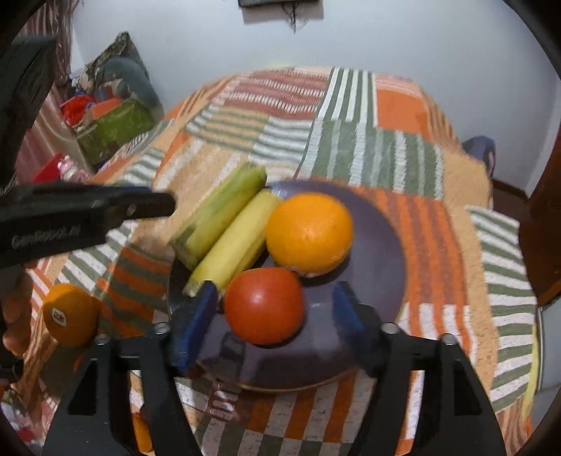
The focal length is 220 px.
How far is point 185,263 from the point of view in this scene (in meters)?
0.166

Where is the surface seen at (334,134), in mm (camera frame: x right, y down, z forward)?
(92, -152, 302)

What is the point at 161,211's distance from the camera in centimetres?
12.4

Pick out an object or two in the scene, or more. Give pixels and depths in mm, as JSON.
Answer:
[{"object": "yellow cob", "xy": [231, 253], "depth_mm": 155}, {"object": "red tomato", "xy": [264, 304], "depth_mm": 113}, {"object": "green box", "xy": [116, 130], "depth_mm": 968}, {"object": "green corn cob", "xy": [217, 214], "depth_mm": 171}, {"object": "dark plate", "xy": [379, 239], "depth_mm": 156}]

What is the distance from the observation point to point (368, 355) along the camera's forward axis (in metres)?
0.065

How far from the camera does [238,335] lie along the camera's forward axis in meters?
0.121

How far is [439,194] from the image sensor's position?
24.4 cm

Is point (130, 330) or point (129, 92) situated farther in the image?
point (129, 92)

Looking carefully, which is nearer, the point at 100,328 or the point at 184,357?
the point at 184,357

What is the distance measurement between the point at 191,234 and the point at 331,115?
0.299 m

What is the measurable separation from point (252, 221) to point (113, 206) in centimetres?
10.7

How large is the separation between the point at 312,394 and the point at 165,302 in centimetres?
13.5

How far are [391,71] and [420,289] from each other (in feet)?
3.804

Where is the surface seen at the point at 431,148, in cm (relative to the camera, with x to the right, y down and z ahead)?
(24.3, -13.0, 25.2)

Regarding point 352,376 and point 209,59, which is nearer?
point 352,376

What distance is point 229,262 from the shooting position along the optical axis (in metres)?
0.150

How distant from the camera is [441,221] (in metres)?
0.174

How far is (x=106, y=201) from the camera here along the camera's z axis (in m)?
0.074
